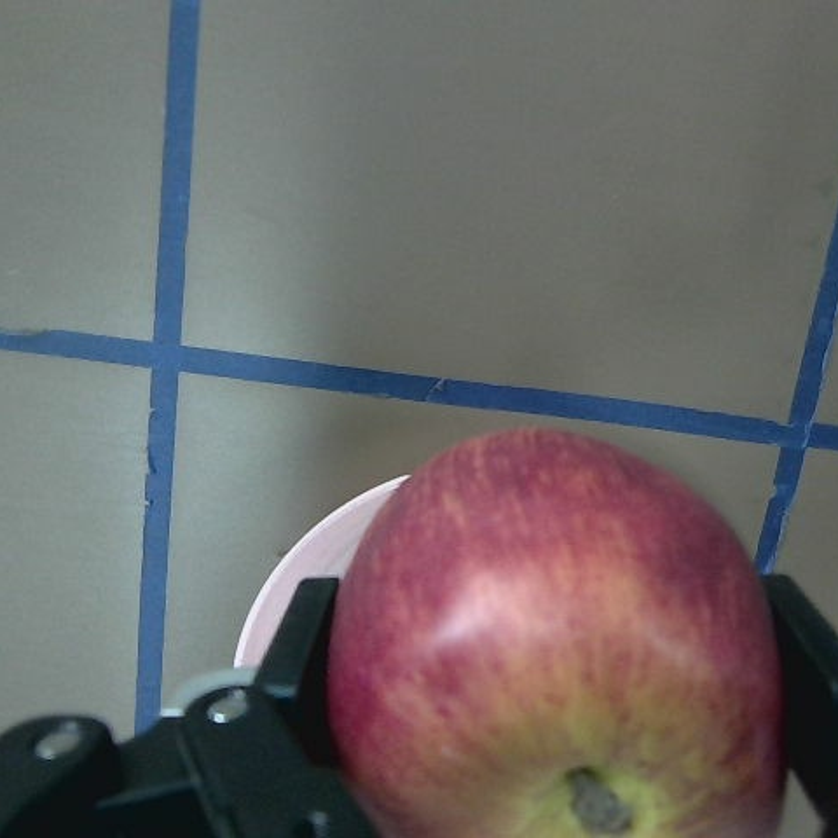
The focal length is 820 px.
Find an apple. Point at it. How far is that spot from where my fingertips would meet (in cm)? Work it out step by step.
Where the fingertips would meet: pixel (542, 614), depth ~ 15.9 cm
Apple: pixel (552, 667), depth ~ 11.1 cm
Ahead = object depth - fingertip depth = 11.1 - 15.9 = -4.8 cm
Right of the fingertips ~ -0.2 cm
Down from the fingertips ~ -0.5 cm
Distance = sqrt(ahead**2 + right**2 + down**2) = sqrt((-4.8)**2 + (-0.2)**2 + (-0.5)**2) = 4.8 cm
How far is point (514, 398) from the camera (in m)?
0.306
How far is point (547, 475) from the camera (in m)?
0.136
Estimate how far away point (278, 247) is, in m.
0.290
